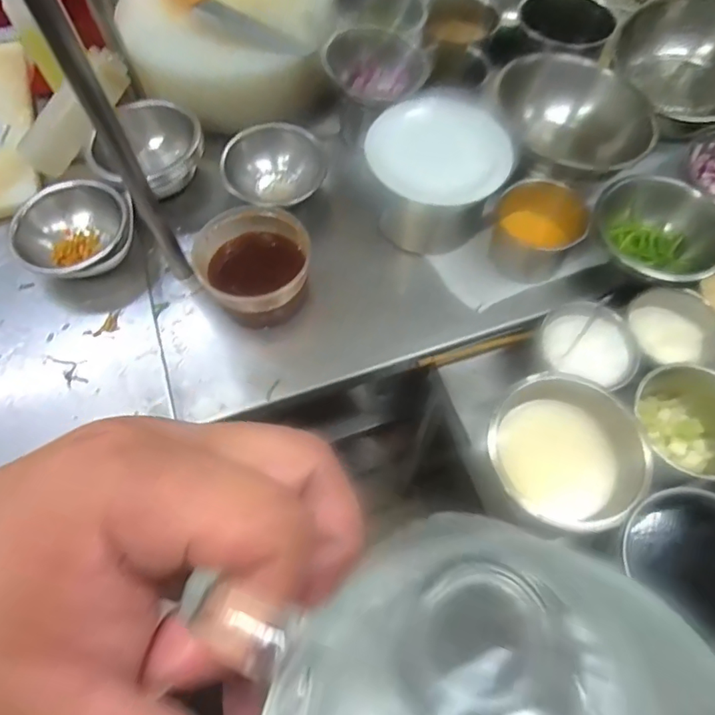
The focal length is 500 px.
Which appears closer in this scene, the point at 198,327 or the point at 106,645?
the point at 106,645

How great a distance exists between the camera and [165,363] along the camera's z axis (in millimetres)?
661

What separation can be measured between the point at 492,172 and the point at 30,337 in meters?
0.65

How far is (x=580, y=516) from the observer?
0.59 m

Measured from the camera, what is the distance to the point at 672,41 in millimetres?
742

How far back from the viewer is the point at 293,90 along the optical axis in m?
0.78

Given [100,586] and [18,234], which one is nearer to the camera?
[100,586]

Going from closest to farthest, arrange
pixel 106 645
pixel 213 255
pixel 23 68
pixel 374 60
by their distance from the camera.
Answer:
pixel 106 645
pixel 213 255
pixel 374 60
pixel 23 68

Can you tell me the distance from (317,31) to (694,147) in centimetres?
59.3

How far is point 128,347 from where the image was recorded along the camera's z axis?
0.67 m

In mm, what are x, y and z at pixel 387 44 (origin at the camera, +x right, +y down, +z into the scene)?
(42, -447, 717)

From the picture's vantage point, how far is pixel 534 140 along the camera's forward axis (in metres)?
0.75

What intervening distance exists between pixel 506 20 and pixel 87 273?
727 mm

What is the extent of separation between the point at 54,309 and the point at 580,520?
28.95 inches

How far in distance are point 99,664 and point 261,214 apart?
0.64 meters

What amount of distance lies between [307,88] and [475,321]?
453 mm

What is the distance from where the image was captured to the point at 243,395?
64.3 cm

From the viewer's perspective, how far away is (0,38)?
875mm

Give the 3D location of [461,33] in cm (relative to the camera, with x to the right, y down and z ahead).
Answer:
(16.6, -51.5, 79.9)

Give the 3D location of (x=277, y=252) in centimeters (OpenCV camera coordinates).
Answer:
(-11.1, -14.5, 69.6)

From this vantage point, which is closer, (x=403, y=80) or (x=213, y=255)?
(x=213, y=255)

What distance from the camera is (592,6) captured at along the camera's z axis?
2.430 ft

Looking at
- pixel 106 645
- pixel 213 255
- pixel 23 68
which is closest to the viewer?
pixel 106 645
